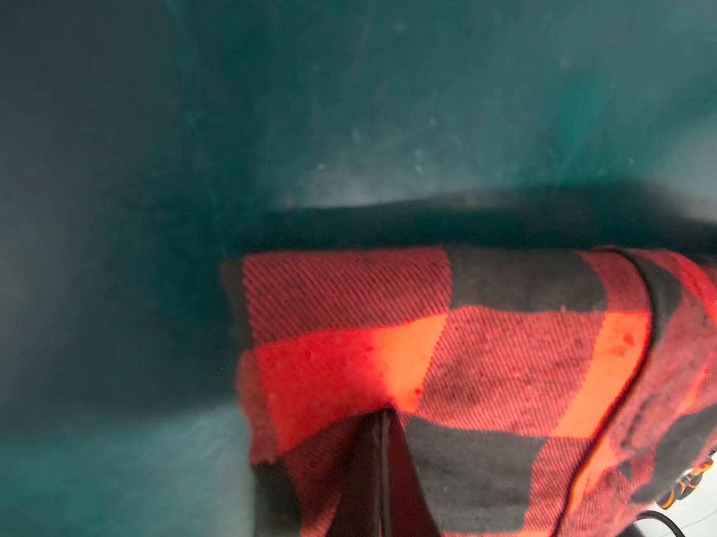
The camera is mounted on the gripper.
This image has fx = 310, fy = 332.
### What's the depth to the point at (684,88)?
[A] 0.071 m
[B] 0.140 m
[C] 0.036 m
[A]

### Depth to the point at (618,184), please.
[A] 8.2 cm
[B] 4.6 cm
[A]

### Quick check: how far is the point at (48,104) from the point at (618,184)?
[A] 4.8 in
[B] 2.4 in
[A]

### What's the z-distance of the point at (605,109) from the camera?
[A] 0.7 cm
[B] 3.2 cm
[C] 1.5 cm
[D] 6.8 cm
[D]

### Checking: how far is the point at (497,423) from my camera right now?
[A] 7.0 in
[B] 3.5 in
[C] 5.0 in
[B]

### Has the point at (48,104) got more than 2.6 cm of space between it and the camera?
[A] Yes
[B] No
[A]

